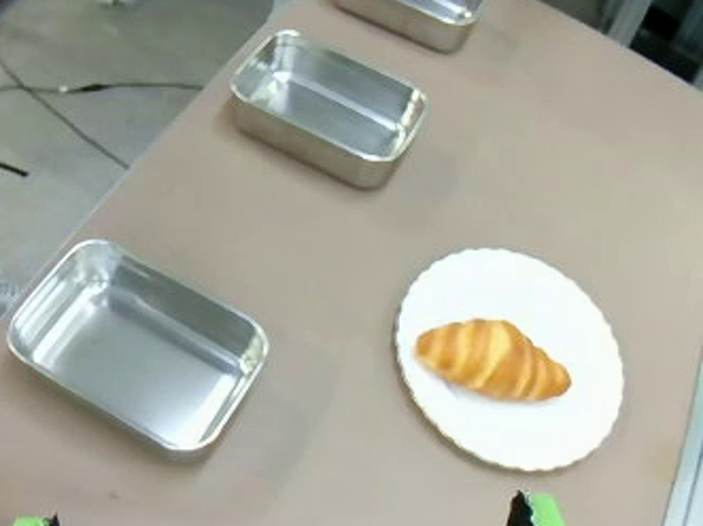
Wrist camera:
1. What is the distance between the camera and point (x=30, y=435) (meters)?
0.554
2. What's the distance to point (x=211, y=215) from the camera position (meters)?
0.716
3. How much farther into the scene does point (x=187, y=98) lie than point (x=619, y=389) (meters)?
1.306
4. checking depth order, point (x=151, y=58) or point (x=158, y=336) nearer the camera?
point (x=158, y=336)
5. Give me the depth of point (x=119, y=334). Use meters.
0.619
